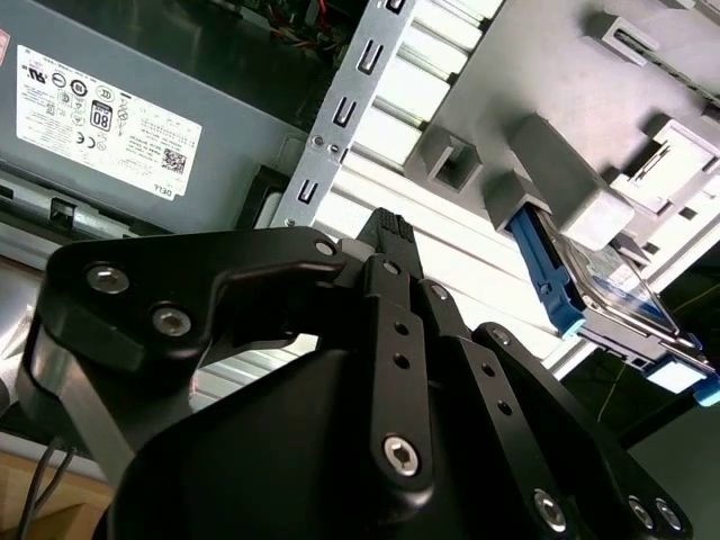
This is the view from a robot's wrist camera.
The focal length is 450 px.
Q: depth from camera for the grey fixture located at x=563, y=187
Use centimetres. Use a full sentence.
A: The estimated depth of the grey fixture located at x=563, y=187 from the camera is 24.6 cm.
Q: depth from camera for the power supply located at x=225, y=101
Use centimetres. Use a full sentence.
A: The estimated depth of the power supply located at x=225, y=101 from the camera is 18.7 cm.
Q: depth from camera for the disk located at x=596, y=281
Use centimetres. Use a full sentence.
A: The estimated depth of the disk located at x=596, y=281 from the camera is 27.2 cm.
